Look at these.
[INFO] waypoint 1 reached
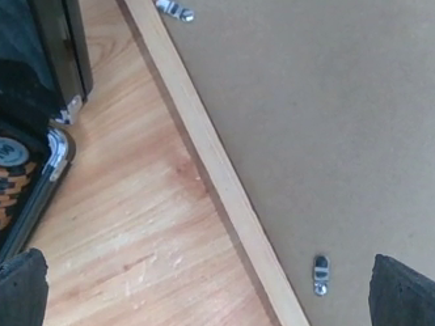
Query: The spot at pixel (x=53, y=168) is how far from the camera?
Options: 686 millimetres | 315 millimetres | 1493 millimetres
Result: 315 millimetres
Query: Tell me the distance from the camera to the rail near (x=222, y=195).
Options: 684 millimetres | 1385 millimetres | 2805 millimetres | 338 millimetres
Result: 338 millimetres
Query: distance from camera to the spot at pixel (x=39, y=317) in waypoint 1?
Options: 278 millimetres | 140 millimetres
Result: 140 millimetres
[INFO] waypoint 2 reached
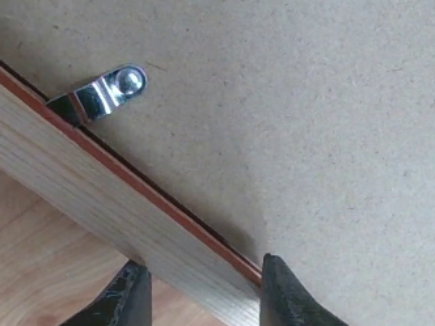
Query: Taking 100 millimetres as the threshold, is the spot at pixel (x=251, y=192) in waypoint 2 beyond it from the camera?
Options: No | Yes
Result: Yes
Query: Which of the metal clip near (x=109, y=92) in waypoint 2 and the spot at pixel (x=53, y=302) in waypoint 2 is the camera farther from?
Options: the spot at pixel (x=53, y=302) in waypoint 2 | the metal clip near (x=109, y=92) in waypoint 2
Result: the spot at pixel (x=53, y=302) in waypoint 2
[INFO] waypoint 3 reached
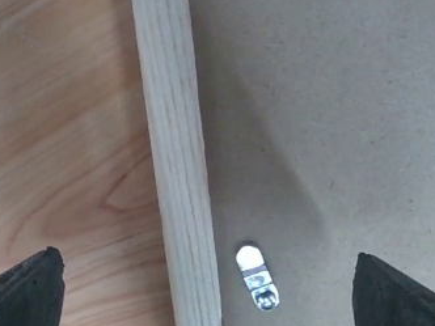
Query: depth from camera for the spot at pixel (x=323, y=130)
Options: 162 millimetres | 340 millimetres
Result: 162 millimetres
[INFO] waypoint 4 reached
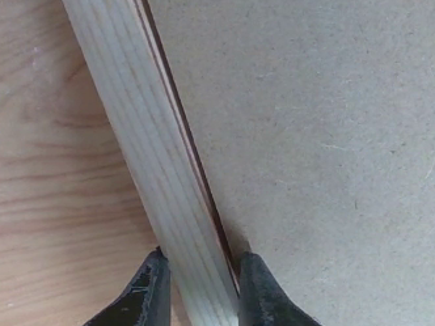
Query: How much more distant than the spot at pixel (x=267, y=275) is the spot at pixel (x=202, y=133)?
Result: 21 millimetres
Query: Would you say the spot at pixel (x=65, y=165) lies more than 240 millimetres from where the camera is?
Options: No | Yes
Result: No
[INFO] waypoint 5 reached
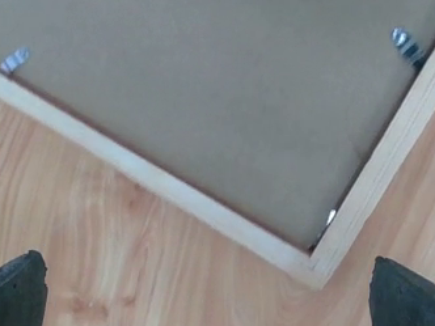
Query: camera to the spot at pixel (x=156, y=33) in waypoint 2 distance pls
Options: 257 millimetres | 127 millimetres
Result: 127 millimetres
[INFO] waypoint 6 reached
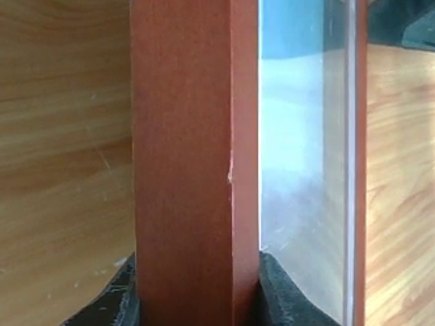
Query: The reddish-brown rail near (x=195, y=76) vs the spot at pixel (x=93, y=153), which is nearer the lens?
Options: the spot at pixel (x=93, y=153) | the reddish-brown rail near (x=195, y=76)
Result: the reddish-brown rail near (x=195, y=76)
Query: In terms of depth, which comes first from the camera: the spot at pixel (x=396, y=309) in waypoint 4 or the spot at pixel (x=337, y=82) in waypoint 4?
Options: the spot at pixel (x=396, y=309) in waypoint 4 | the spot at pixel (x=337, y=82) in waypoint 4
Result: the spot at pixel (x=337, y=82) in waypoint 4
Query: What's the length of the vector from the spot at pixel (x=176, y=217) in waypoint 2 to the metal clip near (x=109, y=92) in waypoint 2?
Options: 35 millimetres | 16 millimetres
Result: 35 millimetres
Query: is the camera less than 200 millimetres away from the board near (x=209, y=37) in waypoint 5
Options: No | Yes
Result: No
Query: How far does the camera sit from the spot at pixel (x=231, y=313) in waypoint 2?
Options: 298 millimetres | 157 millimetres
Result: 157 millimetres
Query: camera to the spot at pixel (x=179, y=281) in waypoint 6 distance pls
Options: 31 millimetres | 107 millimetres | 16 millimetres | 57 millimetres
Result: 107 millimetres
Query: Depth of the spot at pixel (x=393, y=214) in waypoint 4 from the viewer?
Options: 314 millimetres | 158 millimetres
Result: 158 millimetres
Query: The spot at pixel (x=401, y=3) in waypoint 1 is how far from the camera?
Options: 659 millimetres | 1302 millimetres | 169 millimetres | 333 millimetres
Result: 333 millimetres
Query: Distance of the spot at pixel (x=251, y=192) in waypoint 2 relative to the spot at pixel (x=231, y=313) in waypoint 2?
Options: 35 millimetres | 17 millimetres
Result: 35 millimetres
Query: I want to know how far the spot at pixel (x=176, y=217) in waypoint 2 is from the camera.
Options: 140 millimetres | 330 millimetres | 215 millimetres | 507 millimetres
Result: 140 millimetres
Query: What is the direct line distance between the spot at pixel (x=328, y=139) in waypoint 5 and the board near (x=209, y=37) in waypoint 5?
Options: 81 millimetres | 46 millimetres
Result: 81 millimetres
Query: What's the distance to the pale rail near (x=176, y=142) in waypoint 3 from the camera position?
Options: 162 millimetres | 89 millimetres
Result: 162 millimetres
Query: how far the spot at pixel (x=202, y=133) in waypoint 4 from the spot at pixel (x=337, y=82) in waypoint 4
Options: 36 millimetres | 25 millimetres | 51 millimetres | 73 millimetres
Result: 36 millimetres
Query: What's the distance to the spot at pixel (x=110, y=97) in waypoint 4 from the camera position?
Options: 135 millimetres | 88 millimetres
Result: 135 millimetres
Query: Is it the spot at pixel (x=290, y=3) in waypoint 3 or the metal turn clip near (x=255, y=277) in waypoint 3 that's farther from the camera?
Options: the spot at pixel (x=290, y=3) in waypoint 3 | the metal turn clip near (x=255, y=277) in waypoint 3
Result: the metal turn clip near (x=255, y=277) in waypoint 3
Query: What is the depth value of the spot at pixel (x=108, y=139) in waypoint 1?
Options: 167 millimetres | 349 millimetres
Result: 349 millimetres
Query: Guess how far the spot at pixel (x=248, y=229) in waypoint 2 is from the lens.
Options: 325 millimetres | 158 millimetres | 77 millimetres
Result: 158 millimetres
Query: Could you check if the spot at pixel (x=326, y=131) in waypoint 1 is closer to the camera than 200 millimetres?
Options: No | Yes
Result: No
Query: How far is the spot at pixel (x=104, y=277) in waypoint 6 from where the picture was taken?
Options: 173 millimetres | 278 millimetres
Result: 278 millimetres
